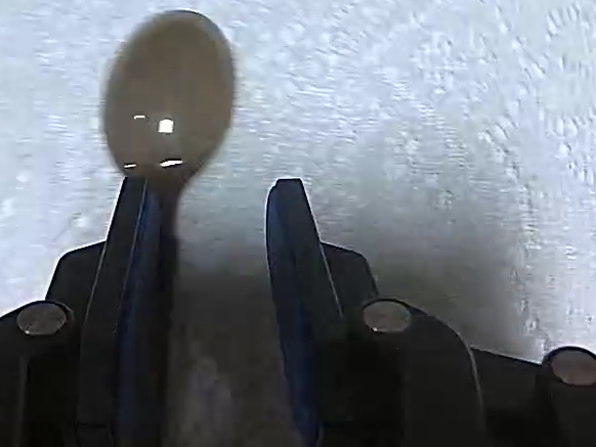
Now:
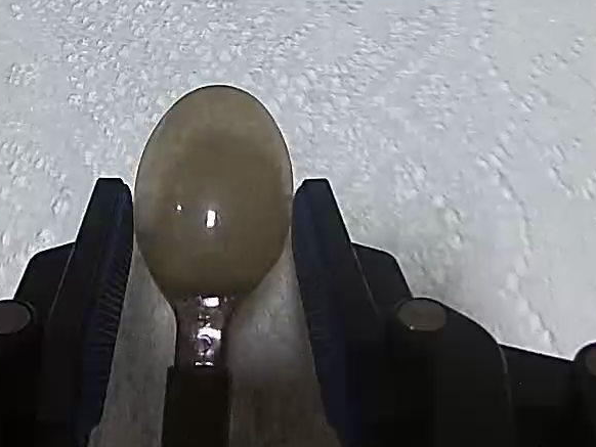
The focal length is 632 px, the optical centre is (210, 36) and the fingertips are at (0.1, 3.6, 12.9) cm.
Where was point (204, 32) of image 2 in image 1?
out of view
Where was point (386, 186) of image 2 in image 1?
[373, 161]
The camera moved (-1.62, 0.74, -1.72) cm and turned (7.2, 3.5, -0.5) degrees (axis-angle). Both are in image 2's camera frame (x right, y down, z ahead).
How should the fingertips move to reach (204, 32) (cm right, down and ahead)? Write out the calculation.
In image 1: out of view, so can't triangulate
Depth: about 19.3 cm
Right of the camera = (x - centre x) * depth / focal length = (204 - 210) * 19.3 / 632 = -0.2 cm
Down from the camera = (y - centre y) * depth / focal length = (32 - 36) * 19.3 / 632 = -0.1 cm
Offset = (right, down, depth) - fingertips = (-0.2, -0.1, 19.3) - (0.1, 3.6, 12.9) = (-0.3, -3.7, 6.4) cm
If I closed now, would that point be between the fingertips? no
